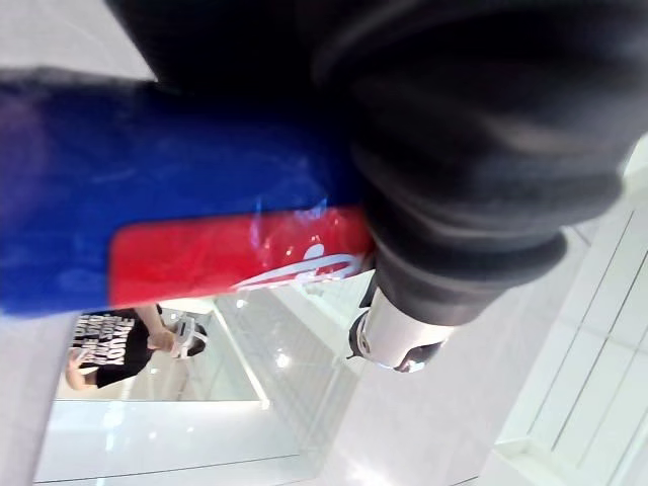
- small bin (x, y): not in the image
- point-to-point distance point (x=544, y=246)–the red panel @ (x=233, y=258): 2.7 inches
